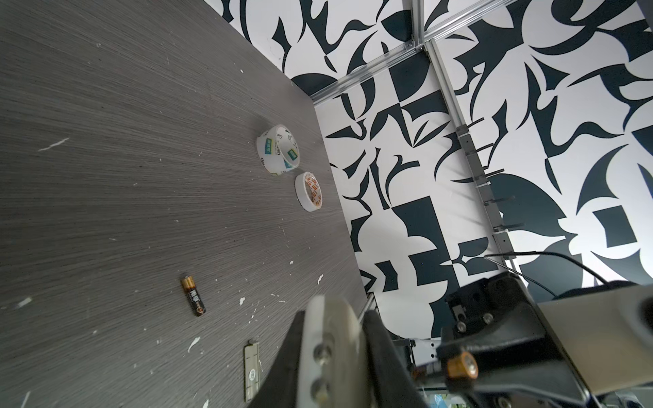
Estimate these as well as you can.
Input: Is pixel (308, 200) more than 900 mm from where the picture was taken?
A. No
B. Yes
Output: A. No
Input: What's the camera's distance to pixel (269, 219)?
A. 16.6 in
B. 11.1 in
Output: A. 16.6 in
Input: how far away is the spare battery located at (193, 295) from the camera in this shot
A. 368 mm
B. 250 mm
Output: B. 250 mm
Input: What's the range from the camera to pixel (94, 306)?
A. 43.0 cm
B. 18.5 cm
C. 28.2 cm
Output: B. 18.5 cm
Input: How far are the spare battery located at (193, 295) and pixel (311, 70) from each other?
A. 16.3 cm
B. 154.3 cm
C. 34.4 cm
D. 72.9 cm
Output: D. 72.9 cm
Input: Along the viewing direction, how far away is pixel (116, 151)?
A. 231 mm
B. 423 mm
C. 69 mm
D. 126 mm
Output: A. 231 mm
